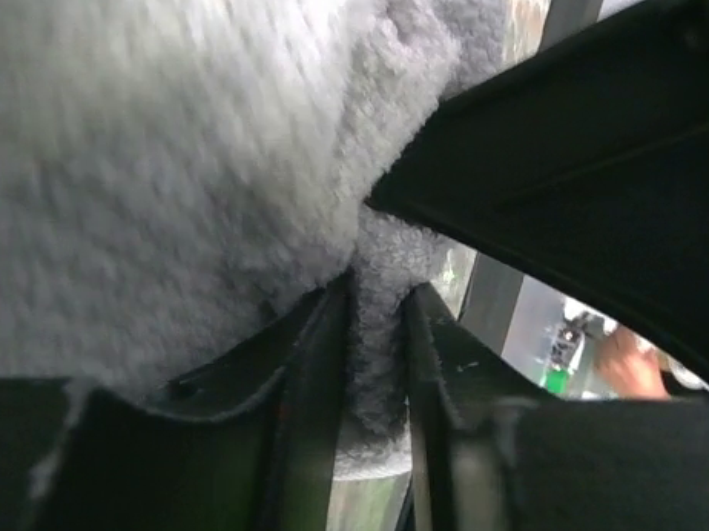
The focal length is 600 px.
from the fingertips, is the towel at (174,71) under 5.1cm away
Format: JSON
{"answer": false}
